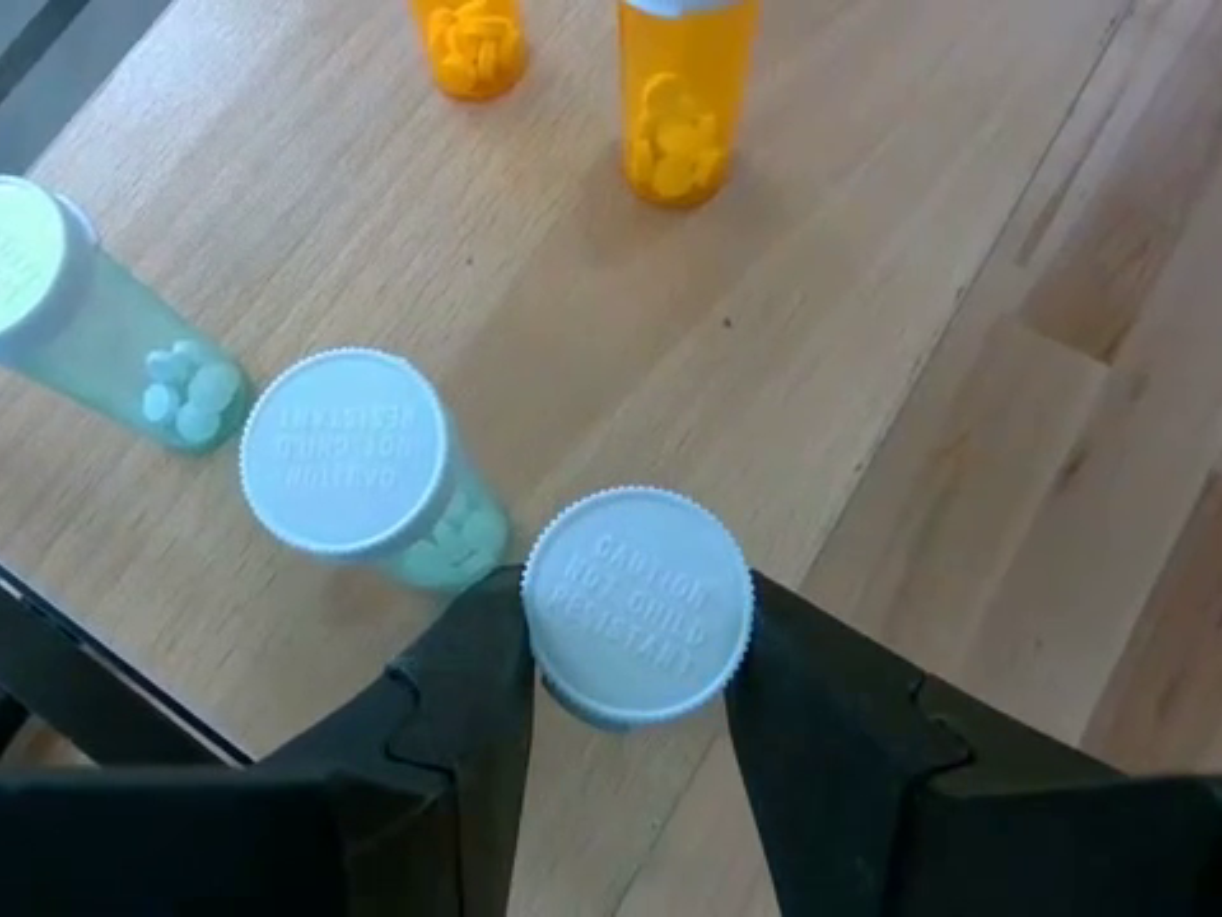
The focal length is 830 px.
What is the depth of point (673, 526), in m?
0.094
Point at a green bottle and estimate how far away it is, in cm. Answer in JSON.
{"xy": [635, 604], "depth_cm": 9.1}
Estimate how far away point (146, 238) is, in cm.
18.1
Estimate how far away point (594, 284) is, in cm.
17.0
